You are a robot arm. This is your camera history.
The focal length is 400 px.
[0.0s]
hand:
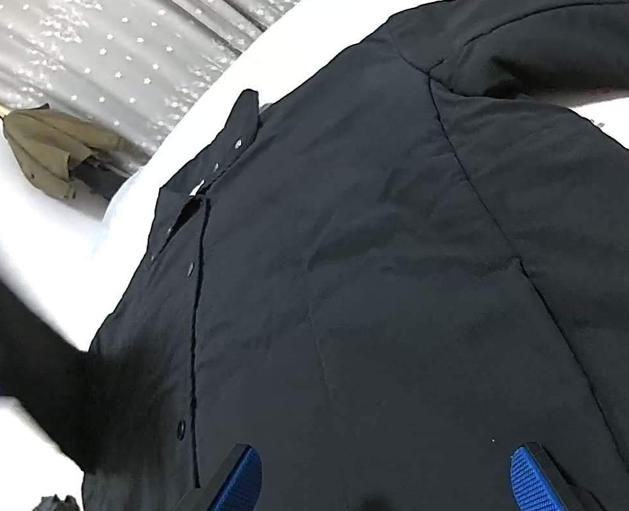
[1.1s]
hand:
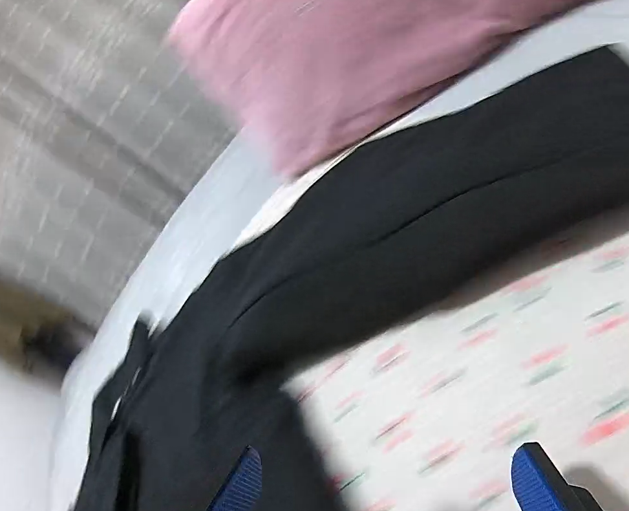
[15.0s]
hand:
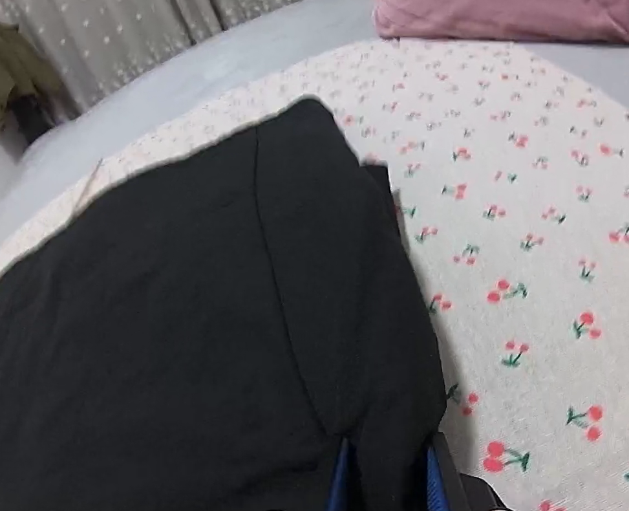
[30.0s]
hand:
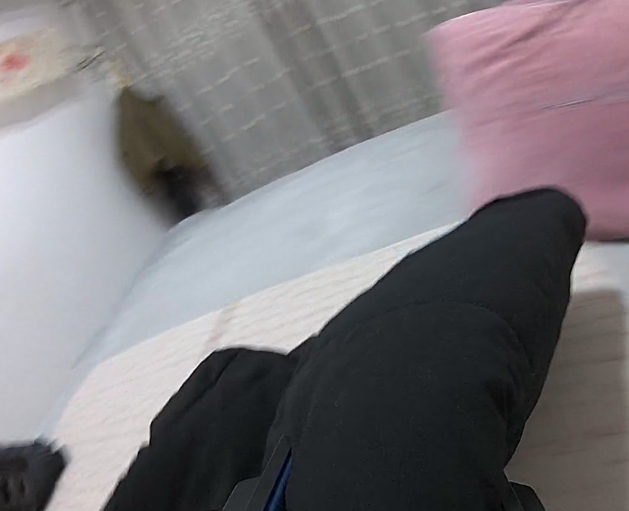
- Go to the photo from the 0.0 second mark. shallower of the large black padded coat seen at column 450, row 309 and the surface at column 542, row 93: large black padded coat seen at column 450, row 309
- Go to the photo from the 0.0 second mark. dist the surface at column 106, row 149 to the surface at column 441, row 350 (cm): 255
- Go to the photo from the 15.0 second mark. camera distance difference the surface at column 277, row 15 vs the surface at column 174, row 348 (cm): 102
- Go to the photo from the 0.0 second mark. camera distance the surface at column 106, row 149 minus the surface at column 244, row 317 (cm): 193
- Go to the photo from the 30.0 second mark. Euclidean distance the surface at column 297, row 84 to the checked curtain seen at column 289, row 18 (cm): 46
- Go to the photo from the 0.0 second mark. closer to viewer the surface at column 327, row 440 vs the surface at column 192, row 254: surface at column 327, row 440
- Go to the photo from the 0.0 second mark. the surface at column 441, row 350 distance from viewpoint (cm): 14
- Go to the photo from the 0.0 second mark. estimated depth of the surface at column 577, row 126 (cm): 14
